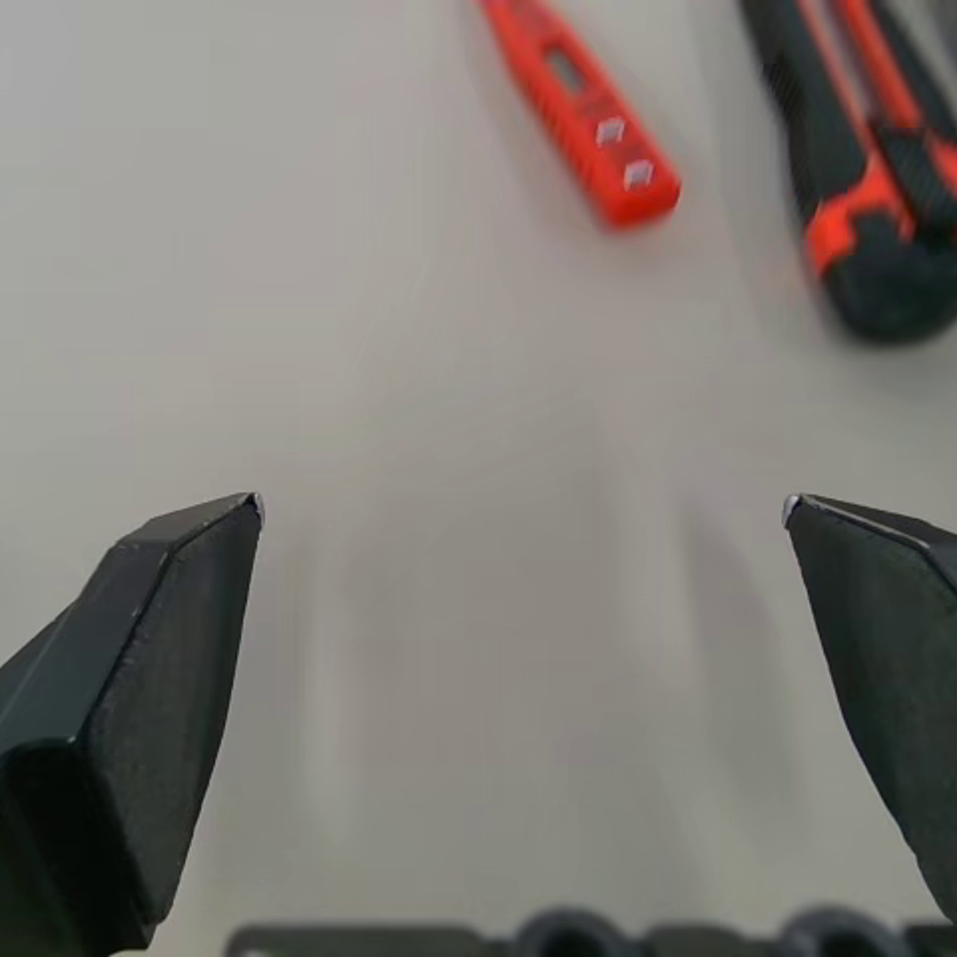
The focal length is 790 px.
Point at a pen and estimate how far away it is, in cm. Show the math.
Location: (585, 108)
Edges: (542, 127), (613, 82)
Apparent size = sqrt((613 - 542)^2 + (127 - 82)^2) = 84 px
Actual size: about 1.8 cm
Depth = focal length * actual size / apparent size = 790 * 1.8 / 84 = 16.9 cm
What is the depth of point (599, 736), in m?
0.14
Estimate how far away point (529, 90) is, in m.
0.19
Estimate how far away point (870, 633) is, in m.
0.08
